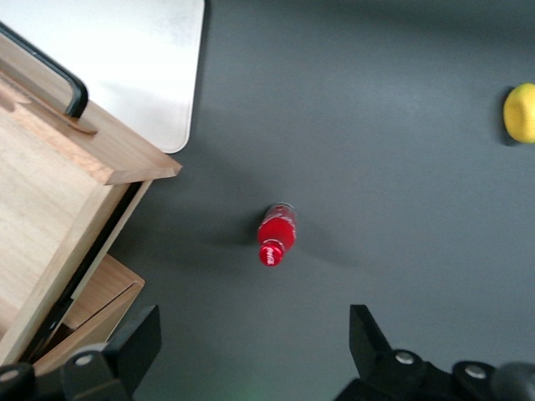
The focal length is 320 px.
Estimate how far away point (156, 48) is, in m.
0.523
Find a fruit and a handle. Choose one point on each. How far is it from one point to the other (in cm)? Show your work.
Fruit: at (519, 113), depth ≈ 46.1 cm
Handle: at (55, 66), depth ≈ 27.1 cm
Gap across the image ≈ 54.3 cm
Depth gap = 46.1 − 27.1 = 19.0 cm
Distance = √(gap across the image² + depth gap²) = √(54.3² + 19.0²) = 57.5 cm
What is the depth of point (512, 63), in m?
0.481
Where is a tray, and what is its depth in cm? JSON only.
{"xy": [134, 59], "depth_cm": 52.9}
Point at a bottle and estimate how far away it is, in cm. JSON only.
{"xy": [276, 232], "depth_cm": 41.4}
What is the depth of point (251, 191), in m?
0.555
